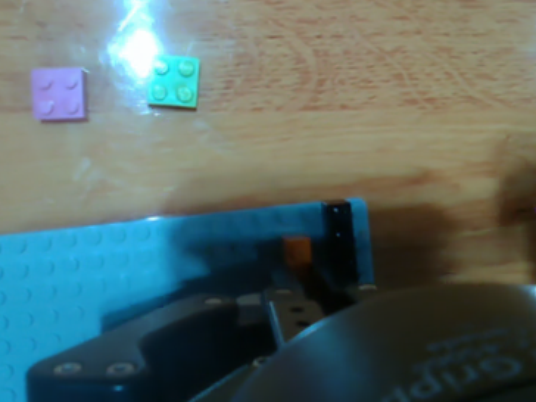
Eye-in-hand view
1. Suppose a sheet of paper hides the photo's left half. Would most of the green brick at (175, 72) be hidden?
(A) yes
(B) no
A
2. In the image, which direction should the small pink brick at (58, 84) be nudged to increase its distance from the green brick at (175, 72), right or left?
(A) right
(B) left
B
3. Which edge of the photo, left or right, is the small pink brick at (58, 84) nearer to?
(A) left
(B) right
A
